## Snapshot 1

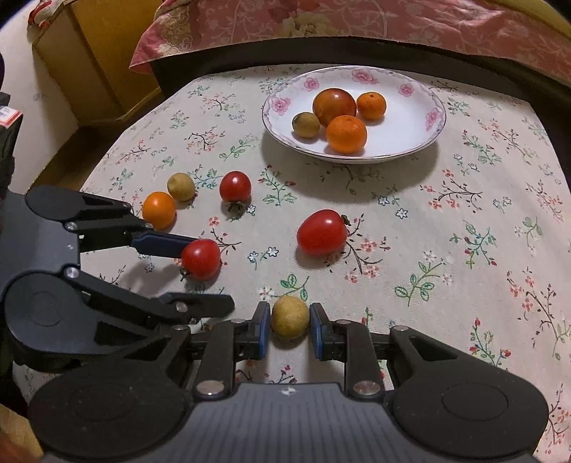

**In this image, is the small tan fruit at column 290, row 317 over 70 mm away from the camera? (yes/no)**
Yes.

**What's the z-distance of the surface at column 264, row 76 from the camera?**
342 mm.

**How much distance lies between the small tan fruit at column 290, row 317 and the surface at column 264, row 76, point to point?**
363 mm.

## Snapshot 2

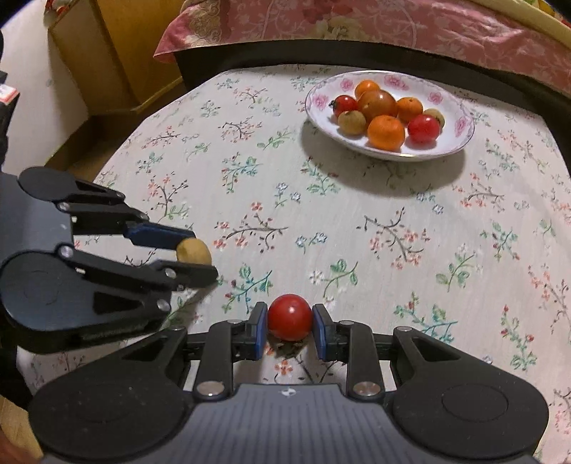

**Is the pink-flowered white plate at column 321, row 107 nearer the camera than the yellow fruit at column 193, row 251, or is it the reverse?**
The yellow fruit.

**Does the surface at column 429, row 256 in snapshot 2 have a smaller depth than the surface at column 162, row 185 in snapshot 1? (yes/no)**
Yes.

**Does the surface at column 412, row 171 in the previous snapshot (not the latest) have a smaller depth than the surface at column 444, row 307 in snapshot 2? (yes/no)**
No.

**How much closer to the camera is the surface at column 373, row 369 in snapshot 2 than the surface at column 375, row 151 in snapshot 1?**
147 mm.

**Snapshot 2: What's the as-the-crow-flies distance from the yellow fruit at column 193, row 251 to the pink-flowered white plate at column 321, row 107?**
200 mm.

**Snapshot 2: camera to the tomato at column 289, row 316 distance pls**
129 mm.

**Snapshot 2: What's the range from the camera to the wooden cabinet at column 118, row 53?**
510 mm.

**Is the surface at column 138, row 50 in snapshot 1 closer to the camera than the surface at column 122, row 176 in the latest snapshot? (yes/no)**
No.

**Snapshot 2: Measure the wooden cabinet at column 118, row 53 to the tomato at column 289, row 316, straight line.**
883 mm.

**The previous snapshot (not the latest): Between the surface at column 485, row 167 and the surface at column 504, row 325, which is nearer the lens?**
The surface at column 504, row 325.

